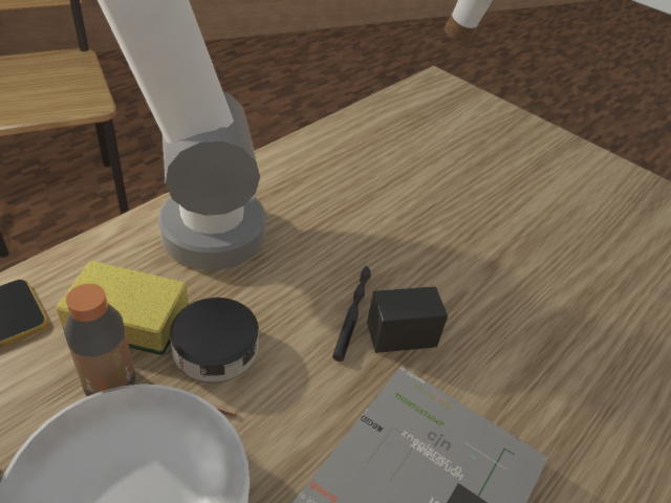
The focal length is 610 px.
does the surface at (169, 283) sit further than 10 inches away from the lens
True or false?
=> True
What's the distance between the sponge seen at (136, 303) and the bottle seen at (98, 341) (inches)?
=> 3.9 inches
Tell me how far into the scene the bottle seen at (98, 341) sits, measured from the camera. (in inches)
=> 19.7 inches
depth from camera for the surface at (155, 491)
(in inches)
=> 19.7 inches
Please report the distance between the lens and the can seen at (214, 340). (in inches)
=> 22.7 inches
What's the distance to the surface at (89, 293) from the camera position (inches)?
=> 19.5 inches
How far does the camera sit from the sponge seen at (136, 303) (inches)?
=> 23.5 inches
